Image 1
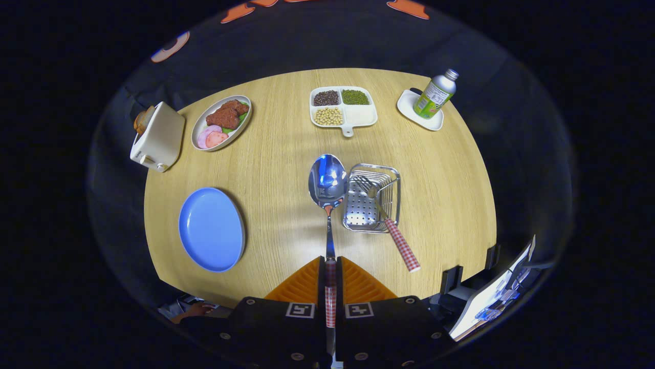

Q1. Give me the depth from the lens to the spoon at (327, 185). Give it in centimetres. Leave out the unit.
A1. 17.7

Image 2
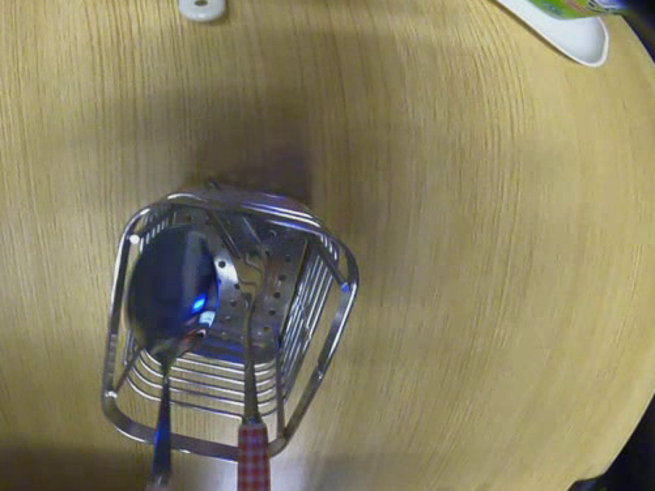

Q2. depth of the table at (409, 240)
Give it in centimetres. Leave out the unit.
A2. 23.8

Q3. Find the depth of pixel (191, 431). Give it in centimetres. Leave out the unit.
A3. 25.1

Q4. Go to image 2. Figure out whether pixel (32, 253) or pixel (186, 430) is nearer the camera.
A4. pixel (32, 253)

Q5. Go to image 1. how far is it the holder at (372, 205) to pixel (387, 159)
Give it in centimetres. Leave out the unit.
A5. 11.8

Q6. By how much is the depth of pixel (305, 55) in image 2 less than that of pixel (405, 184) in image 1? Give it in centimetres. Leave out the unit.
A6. 11.6

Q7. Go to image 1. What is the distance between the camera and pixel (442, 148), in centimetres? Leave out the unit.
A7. 33.9

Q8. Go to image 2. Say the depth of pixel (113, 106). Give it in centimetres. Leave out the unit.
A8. 20.2

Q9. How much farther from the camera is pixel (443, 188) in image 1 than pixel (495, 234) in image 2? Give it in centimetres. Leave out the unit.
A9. 7.8

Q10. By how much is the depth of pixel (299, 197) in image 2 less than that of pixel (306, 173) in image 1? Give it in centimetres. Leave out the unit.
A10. 10.8

